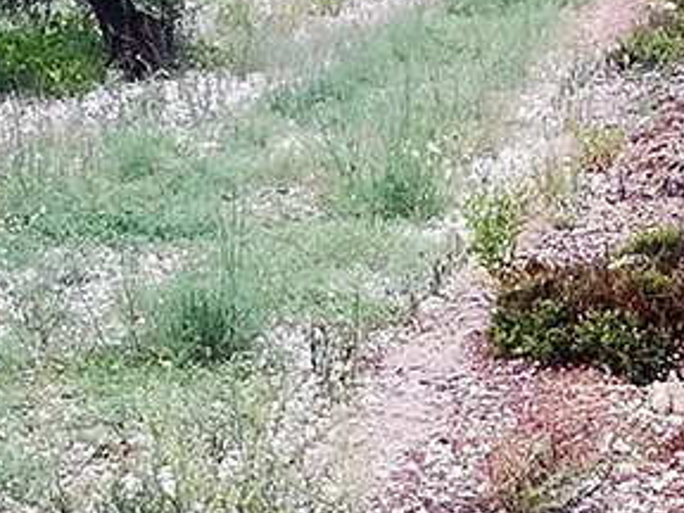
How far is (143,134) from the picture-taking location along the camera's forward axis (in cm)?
967

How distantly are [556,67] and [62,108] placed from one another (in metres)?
3.93

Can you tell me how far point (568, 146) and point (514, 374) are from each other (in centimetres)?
387

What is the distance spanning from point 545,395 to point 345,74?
21.7 feet

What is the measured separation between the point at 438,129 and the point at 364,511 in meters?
5.14

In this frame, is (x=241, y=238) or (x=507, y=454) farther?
(x=241, y=238)

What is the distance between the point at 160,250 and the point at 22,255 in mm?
623

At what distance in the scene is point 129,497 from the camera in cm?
431

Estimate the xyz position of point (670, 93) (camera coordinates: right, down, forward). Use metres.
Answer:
(2.23, -1.12, 9.73)

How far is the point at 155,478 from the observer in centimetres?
440

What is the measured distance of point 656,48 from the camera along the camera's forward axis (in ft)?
36.7

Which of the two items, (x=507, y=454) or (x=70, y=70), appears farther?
(x=70, y=70)

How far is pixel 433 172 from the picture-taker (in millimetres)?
8032

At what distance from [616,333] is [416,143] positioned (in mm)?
3524

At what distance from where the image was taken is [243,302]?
19.6ft

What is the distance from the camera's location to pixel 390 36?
13.2 m

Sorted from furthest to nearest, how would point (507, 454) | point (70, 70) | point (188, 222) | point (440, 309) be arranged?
point (70, 70)
point (188, 222)
point (440, 309)
point (507, 454)

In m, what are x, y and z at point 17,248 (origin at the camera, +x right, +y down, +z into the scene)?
(-1.51, -0.02, 7.36)

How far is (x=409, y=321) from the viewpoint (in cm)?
612

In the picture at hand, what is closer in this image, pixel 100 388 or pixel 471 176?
pixel 100 388

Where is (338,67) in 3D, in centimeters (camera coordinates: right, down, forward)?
(0, -148, 1176)

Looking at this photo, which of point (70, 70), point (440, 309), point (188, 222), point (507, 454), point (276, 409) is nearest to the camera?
point (507, 454)

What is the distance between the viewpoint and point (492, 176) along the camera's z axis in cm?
838
